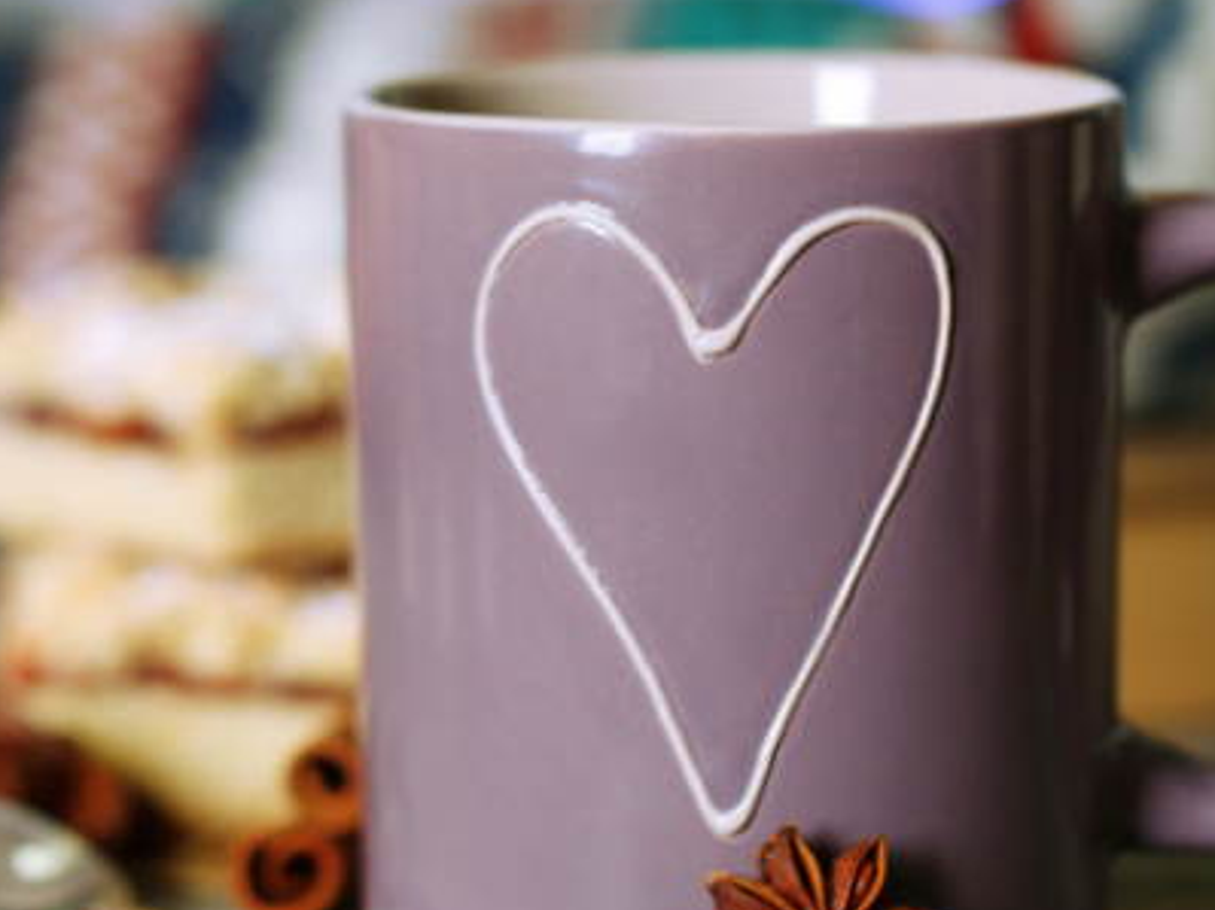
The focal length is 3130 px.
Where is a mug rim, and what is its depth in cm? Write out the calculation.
Position in the image: (759, 68)
Endpoints: (345, 111), (1119, 92)
Apparent size = sqrt((1119 - 345)**2 + (111 - 92)**2) = 774 px
Actual size ~ 8.3 cm
Distance = focal length * actual size / apparent size = 3130 * 8.3 / 774 = 33.6 cm
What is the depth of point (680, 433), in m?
0.30
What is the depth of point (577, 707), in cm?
30.7
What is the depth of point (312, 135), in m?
0.52
